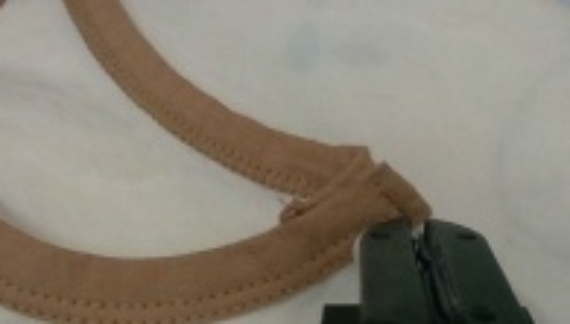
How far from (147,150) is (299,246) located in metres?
0.044

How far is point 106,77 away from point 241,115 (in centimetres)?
3.4

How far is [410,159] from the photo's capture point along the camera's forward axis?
0.134 m

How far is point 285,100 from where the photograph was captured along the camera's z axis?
147 mm

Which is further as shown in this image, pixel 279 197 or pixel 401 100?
pixel 401 100

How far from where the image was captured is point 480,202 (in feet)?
0.413

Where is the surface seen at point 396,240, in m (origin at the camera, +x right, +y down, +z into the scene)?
(0.017, 0.012, 0.095)

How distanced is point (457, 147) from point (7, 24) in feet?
0.382

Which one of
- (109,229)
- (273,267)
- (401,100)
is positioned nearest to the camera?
(273,267)

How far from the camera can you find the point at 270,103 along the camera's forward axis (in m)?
0.147

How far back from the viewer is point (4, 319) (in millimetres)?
101

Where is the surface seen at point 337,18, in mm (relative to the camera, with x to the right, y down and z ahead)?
(14, -35, 160)

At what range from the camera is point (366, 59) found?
0.152 metres

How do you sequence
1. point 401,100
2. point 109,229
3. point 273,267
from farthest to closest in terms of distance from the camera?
point 401,100 > point 109,229 > point 273,267

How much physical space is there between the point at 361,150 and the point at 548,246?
1.65 inches

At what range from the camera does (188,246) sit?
0.108m

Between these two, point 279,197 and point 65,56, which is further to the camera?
point 65,56

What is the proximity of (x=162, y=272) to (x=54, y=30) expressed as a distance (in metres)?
0.090

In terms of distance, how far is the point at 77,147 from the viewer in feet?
0.454

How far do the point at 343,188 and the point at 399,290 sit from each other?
3.3 cm

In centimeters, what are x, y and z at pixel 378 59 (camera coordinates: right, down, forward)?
(2.2, -2.4, 15.1)

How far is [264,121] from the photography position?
144mm

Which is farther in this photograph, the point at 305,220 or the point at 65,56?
the point at 65,56
